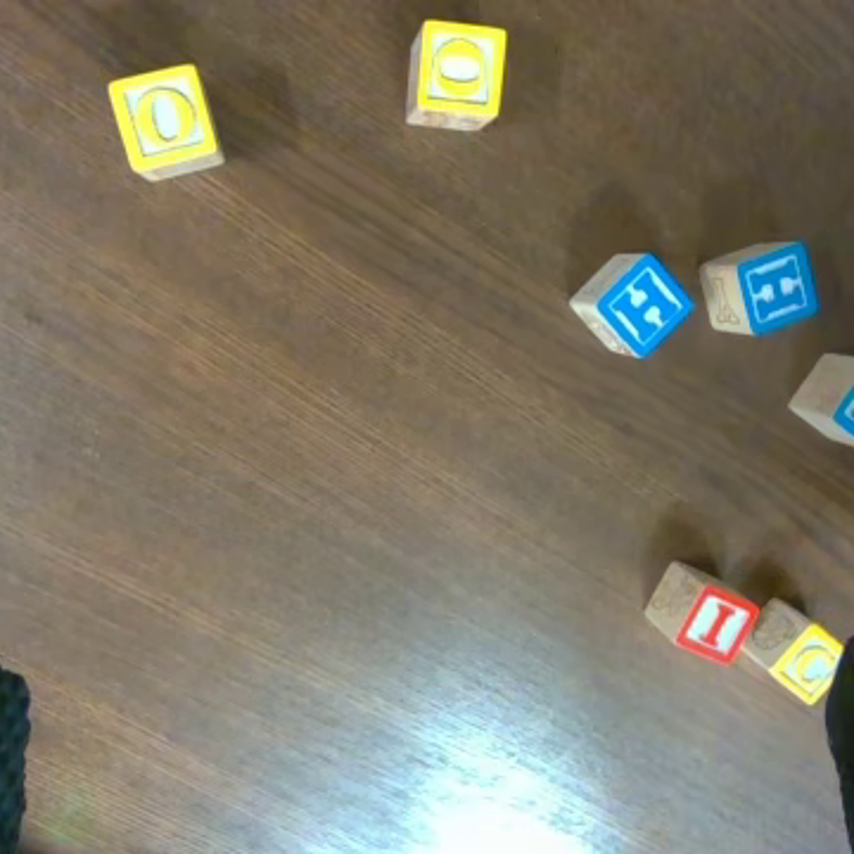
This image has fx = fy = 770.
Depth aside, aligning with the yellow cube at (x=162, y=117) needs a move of 8.2 cm left and 5.2 cm up.
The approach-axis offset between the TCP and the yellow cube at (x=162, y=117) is 21.2 cm.
